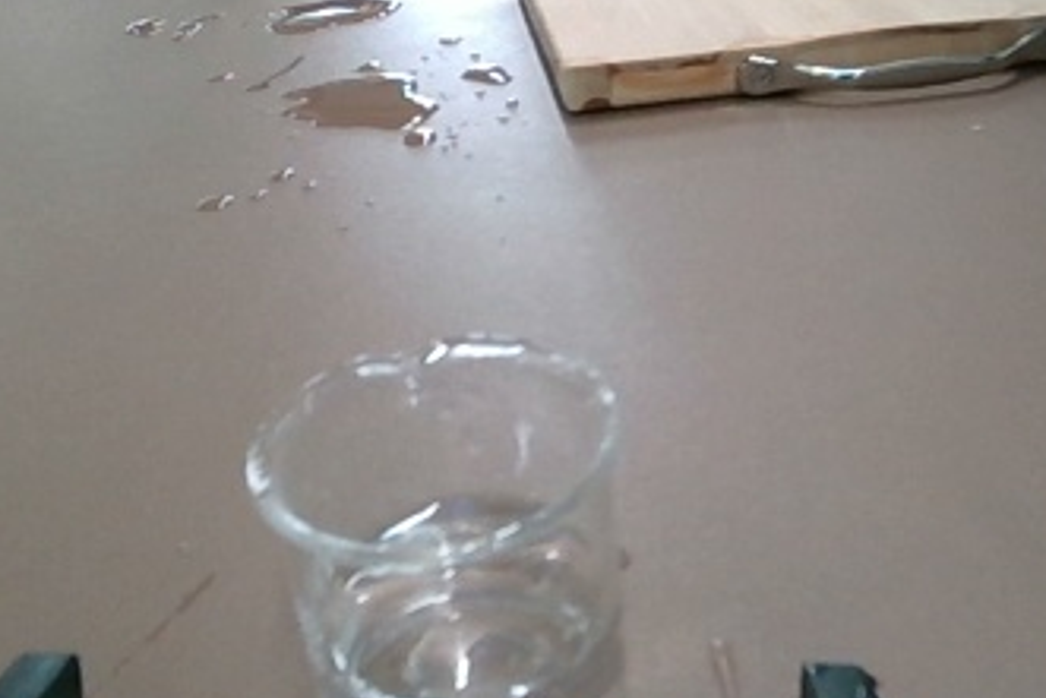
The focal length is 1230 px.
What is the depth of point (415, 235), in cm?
35.2
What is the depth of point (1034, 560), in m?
0.210
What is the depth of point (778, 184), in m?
0.360
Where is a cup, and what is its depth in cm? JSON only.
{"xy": [431, 481], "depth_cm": 24.6}
